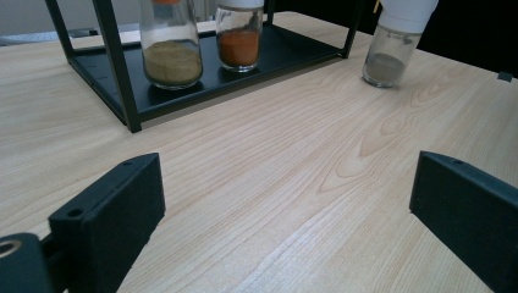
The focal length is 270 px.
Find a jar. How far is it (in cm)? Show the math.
Pixel: (170, 39)
Endpoints: (142, 46), (198, 40)
Size in the image = sqrt((198 - 142)**2 + (46 - 40)**2) = 56 px
Actual size ~ 6.0 cm
Distance = focal length * actual size / size in the image = 270 * 6.0 / 56 = 28.9 cm
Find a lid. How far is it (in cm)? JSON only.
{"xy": [404, 15], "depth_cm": 33.0}
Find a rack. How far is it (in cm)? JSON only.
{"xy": [117, 78], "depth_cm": 22.5}
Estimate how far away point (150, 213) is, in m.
0.083
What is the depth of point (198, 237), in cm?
17.3
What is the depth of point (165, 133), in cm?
25.9
